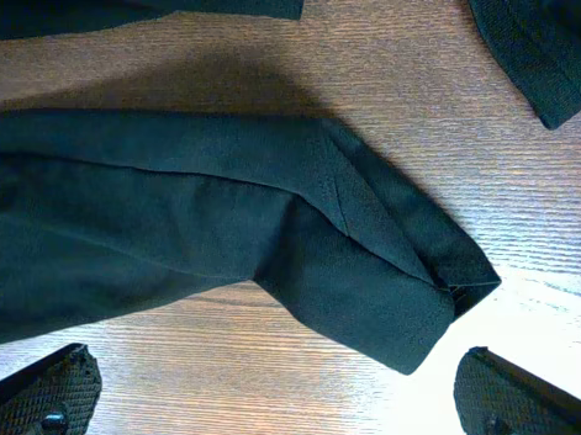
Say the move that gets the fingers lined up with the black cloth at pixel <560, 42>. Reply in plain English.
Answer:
111 mm to the right and 70 mm up to line up with the black cloth at pixel <560, 42>.
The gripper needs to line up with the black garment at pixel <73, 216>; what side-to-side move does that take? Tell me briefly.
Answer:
That's 106 mm to the left.
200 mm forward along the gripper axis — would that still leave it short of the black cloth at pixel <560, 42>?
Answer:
no
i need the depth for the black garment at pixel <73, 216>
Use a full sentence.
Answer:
The camera is 206 mm from the black garment at pixel <73, 216>.
